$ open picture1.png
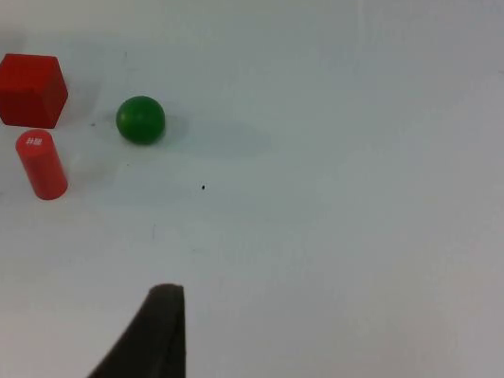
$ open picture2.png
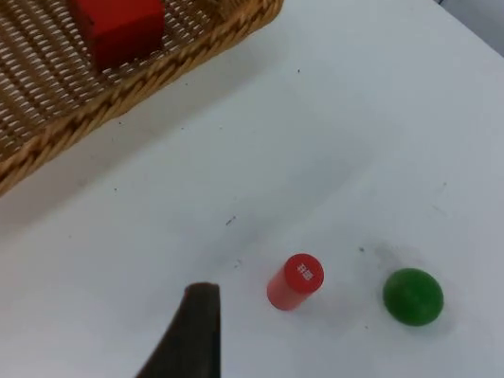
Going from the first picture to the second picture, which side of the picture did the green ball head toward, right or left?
right

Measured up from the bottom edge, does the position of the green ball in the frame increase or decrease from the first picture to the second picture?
decrease

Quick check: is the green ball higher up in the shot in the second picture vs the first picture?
no

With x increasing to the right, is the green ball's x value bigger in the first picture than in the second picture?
no

